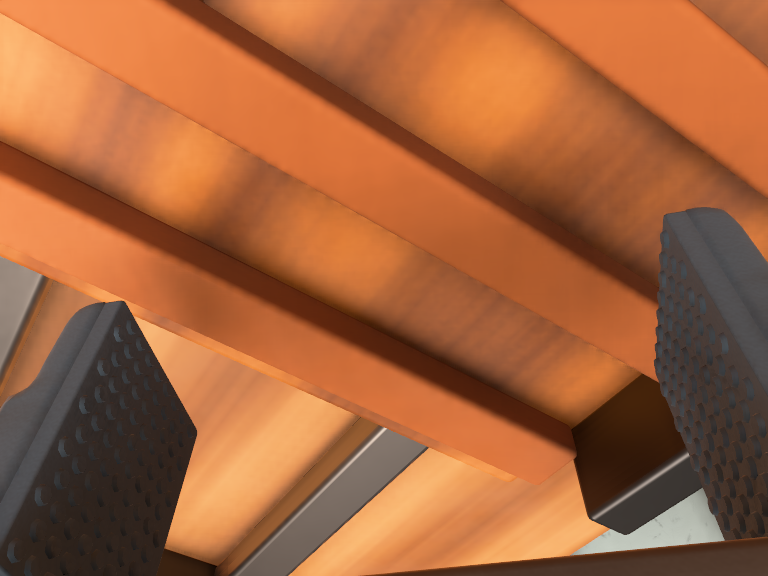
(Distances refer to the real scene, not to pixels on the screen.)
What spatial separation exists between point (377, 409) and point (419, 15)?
3.85 inches

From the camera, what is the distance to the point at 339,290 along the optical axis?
0.562 ft

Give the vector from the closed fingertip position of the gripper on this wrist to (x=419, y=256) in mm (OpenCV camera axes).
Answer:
(6, -17, 34)

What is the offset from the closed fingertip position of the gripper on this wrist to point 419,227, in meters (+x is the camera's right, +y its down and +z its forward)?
(0.005, -0.022, 0.014)

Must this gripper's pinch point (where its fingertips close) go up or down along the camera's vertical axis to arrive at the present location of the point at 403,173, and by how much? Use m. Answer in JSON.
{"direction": "up", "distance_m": 0.032}

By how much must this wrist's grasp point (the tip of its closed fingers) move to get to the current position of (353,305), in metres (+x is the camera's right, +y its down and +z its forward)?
(-0.011, -0.005, 0.043)

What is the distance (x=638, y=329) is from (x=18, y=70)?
0.15 metres

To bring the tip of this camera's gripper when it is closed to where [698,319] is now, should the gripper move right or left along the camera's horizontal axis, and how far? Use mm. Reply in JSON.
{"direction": "right", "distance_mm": 44}

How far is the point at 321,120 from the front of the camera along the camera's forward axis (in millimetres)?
131

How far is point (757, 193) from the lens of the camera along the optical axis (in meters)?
0.15

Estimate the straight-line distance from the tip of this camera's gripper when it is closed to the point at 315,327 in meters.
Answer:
0.04

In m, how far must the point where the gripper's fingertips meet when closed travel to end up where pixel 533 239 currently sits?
0.04

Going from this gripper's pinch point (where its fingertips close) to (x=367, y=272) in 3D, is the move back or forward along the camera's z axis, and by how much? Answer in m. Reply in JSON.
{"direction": "forward", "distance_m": 0.037}

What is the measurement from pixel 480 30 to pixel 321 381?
0.09m

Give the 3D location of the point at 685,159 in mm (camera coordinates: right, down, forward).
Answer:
(65, -28, 148)

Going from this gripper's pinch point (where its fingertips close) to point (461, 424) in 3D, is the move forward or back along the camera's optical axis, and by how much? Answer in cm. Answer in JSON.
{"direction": "forward", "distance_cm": 5.3}

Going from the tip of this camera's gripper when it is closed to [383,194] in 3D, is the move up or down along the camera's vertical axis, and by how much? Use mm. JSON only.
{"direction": "up", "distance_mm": 28}

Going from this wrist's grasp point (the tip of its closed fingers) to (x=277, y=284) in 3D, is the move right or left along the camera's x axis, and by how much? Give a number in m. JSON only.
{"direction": "left", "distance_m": 0.029}

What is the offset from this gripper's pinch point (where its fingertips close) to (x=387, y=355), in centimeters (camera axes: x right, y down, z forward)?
(-0.2, 0.8, 4.1)

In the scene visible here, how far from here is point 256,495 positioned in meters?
0.32
